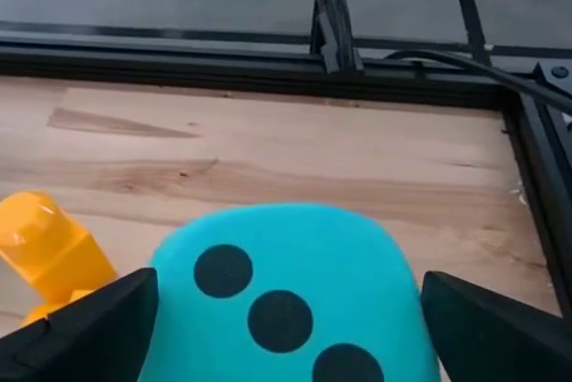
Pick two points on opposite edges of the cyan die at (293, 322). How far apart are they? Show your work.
Physical size ≈ 6.8 cm
Endpoints: (157, 322), (423, 322)
Size in pixels = 423 - 157 = 266 px
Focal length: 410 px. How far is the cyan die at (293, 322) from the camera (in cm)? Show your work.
Depth = focal length * physical size / size in pixels = 410 * 6.8 / 266 = 10.5 cm
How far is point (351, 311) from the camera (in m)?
0.106
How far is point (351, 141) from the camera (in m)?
0.255
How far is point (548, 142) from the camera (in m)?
0.225
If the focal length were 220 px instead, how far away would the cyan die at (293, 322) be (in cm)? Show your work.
Depth = focal length * physical size / size in pixels = 220 * 6.8 / 266 = 5.6 cm
